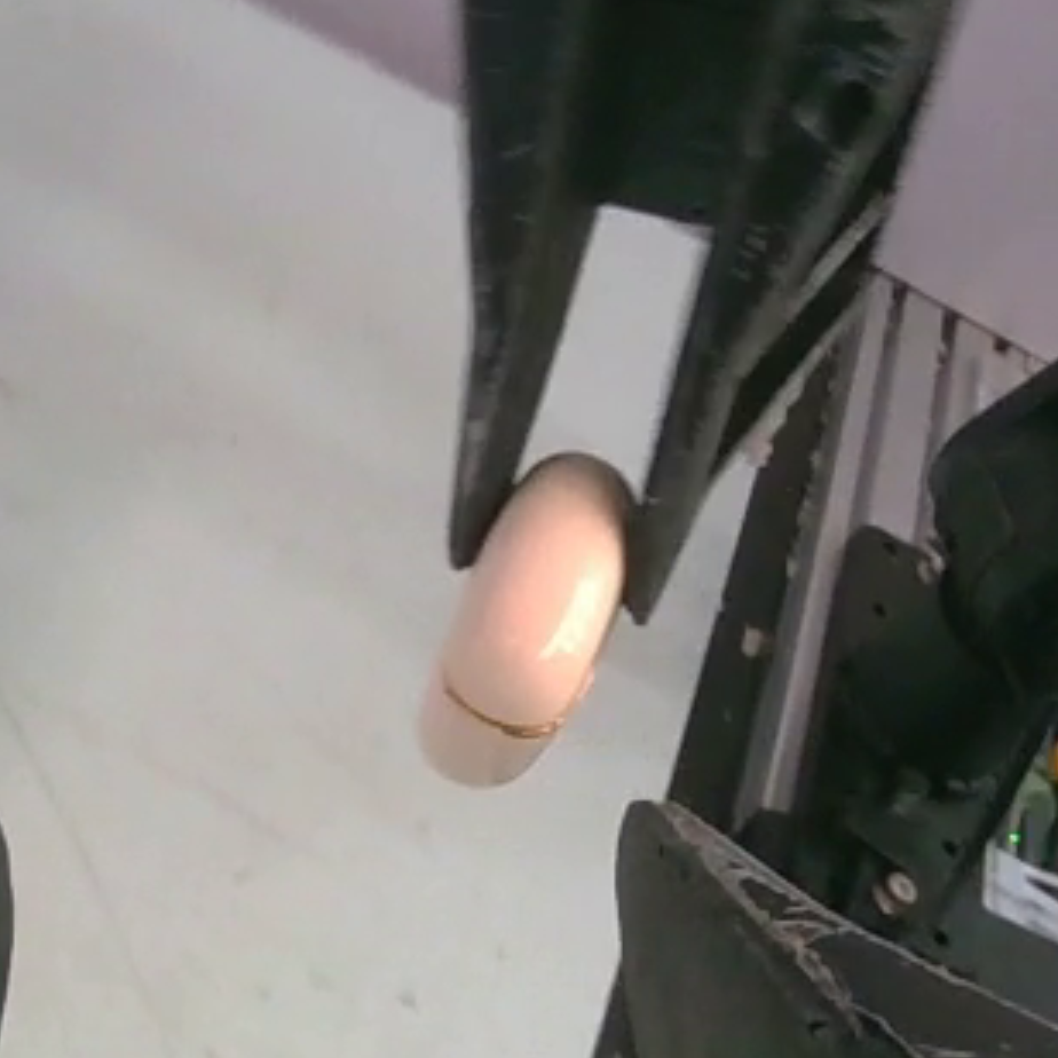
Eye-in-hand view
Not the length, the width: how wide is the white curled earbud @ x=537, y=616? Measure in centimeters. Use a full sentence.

The estimated width of the white curled earbud @ x=537, y=616 is 2.2 cm.

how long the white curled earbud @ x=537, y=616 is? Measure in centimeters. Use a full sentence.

The span of the white curled earbud @ x=537, y=616 along its longest direction is 5.5 cm.

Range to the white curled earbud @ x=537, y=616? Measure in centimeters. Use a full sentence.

Seen from the camera, the white curled earbud @ x=537, y=616 lies at a depth of 22.0 cm.

